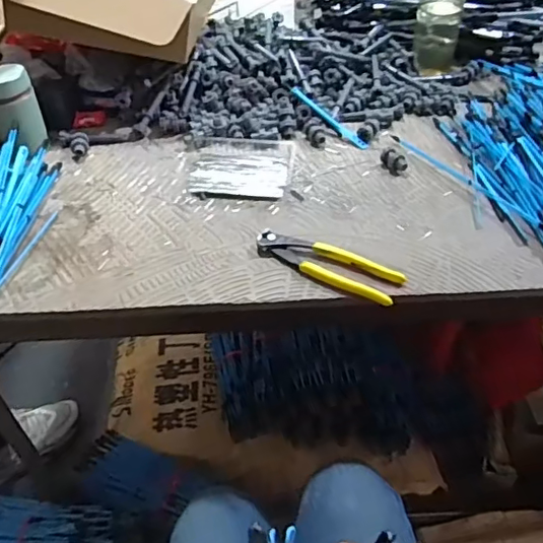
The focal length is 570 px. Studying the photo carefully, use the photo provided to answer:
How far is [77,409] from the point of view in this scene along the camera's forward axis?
1290mm

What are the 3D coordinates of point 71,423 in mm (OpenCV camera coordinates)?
(-440, 334, 1269)

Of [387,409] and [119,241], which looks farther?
[387,409]

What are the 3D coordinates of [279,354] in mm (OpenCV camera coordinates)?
(14, 140, 976)

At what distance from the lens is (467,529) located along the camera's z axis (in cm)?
99.9

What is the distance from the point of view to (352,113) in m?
0.827

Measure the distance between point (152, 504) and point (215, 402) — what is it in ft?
0.799

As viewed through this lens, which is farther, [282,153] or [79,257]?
[282,153]

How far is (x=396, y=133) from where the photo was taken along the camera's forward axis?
0.796m

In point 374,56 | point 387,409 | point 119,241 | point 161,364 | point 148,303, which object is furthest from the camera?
point 161,364

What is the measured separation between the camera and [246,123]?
793 millimetres

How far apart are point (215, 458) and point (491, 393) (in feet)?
1.727

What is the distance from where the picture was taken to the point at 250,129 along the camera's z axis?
79.1 centimetres

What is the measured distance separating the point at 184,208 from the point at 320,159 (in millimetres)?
199

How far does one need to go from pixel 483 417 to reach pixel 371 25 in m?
0.728

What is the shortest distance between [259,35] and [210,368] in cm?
64.4

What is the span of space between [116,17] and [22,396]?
3.151 ft

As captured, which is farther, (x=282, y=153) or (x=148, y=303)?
(x=282, y=153)

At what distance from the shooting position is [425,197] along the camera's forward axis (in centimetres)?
70.8

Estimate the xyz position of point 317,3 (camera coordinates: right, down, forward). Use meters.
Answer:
(0.080, -0.470, 0.977)

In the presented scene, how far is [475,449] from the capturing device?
1.096 metres

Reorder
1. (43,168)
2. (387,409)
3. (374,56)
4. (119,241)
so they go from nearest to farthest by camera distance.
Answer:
(119,241) < (43,168) < (374,56) < (387,409)

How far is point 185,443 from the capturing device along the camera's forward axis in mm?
1111
